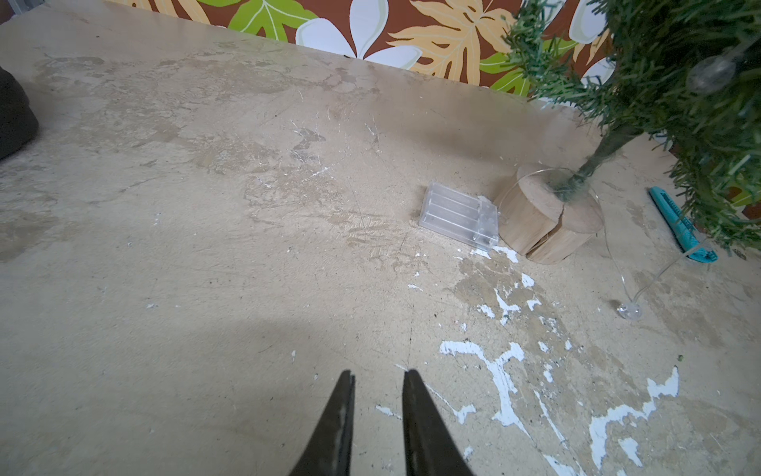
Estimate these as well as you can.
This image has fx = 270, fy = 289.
| left/right shift for the tree | 17.7 cm to the right |
| the tree forward offset from the jaw tips along the approach axis | 13.5 cm |
| Fingers up or down in cam image for the tree | up |
